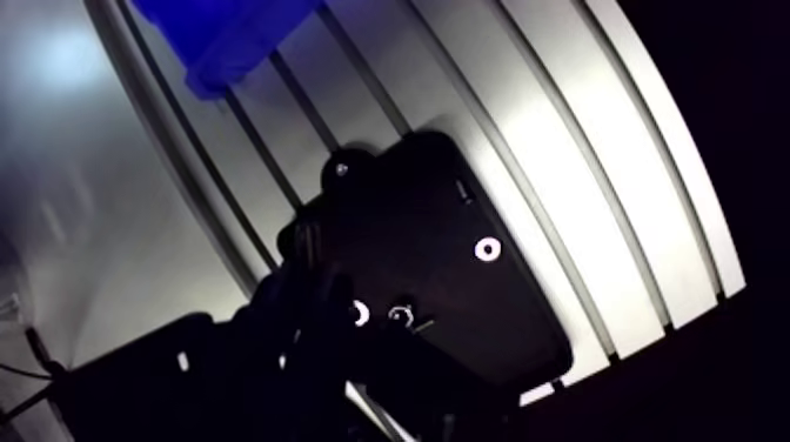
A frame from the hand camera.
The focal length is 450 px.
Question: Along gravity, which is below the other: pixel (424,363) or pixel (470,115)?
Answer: pixel (470,115)

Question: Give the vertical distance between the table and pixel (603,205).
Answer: 0.000 metres

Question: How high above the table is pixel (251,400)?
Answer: 0.232 metres

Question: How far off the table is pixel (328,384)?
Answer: 0.221 metres

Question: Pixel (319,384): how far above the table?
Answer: 0.222 metres

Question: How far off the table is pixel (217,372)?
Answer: 0.227 metres

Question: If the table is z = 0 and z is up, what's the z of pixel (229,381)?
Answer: 0.228 metres

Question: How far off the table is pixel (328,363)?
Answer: 0.214 metres

